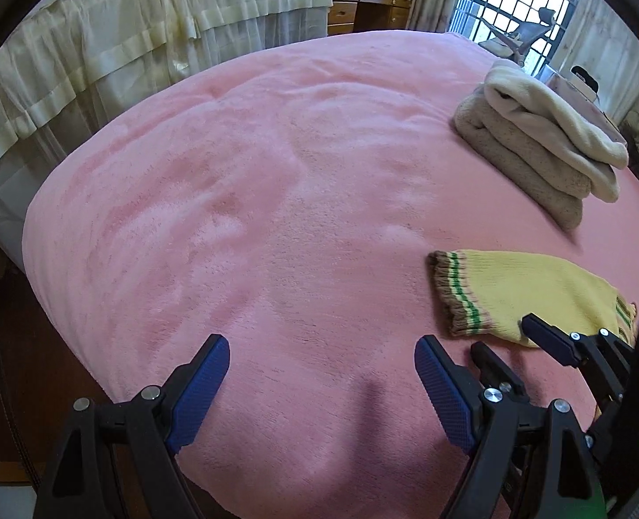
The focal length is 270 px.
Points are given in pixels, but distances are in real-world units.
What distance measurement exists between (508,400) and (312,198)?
0.590ft

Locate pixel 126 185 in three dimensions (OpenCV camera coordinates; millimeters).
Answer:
(-166, -65, 183)

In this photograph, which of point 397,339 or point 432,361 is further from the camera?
point 397,339

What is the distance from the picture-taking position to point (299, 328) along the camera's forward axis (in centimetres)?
15.6

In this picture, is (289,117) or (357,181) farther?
(289,117)

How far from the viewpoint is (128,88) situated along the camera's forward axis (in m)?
0.455

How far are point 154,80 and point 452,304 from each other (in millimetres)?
823

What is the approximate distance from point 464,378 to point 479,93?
13.95 inches

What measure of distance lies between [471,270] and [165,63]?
0.836m

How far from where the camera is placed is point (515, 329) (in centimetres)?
16.1

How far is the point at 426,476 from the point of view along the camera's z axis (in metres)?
0.116

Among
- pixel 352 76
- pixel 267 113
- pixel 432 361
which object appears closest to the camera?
pixel 432 361

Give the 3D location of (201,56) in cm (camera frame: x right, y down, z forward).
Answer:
(-34.8, -60.7, 57.8)

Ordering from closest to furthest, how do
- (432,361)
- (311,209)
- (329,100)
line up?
(432,361)
(311,209)
(329,100)

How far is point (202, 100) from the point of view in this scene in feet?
0.816

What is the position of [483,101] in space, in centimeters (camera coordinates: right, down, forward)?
(20.6, -20.0, 25.1)

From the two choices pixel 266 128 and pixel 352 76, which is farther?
pixel 352 76

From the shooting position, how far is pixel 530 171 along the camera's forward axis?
10.22 inches

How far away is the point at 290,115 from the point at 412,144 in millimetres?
132

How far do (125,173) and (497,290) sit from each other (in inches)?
13.12

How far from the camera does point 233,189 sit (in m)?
0.196

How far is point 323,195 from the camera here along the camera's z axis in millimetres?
206

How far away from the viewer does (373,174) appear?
225 mm
